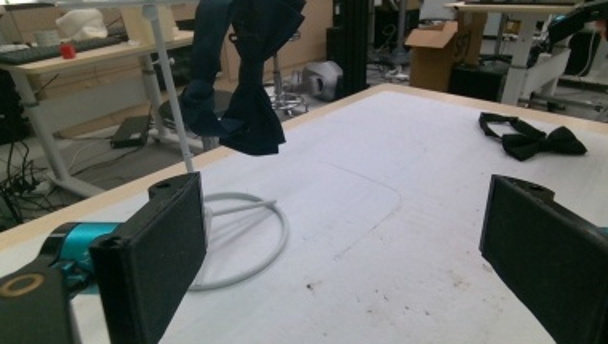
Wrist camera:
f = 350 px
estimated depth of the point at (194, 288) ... 0.3 m
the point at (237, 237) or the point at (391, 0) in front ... the point at (237, 237)
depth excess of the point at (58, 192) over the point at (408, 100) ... 1.0 m
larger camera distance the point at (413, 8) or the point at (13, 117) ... the point at (413, 8)
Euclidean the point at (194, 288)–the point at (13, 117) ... 2.6 m
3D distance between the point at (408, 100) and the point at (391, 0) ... 3.3 m
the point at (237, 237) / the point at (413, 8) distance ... 3.9 m
